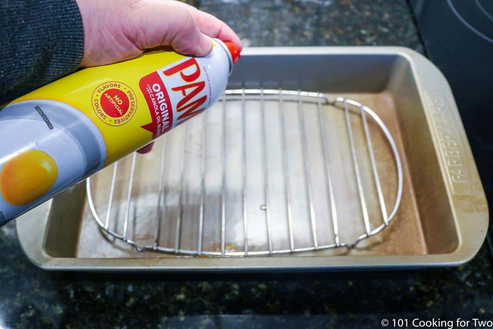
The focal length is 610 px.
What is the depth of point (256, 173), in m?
0.509
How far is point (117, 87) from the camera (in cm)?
37.6
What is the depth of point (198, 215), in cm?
48.6
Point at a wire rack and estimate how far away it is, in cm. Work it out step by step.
Position in the image: (256, 172)
Opposite edges: (91, 212), (397, 153)
Apparent size = sqrt((397 - 91)^2 + (212 - 153)^2) = 312 px
True size: about 25.4 cm
Distance from the camera = focal length * true size / apparent size = 610 * 25.4 / 312 = 49.7 cm
